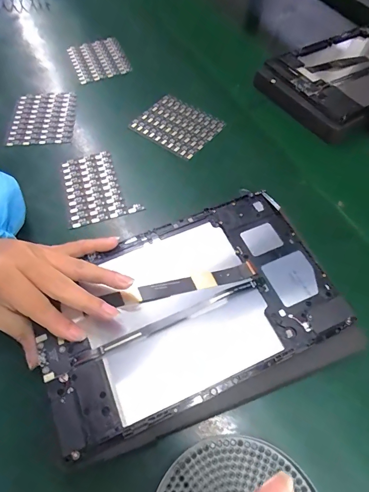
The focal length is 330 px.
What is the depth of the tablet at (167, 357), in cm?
27.2
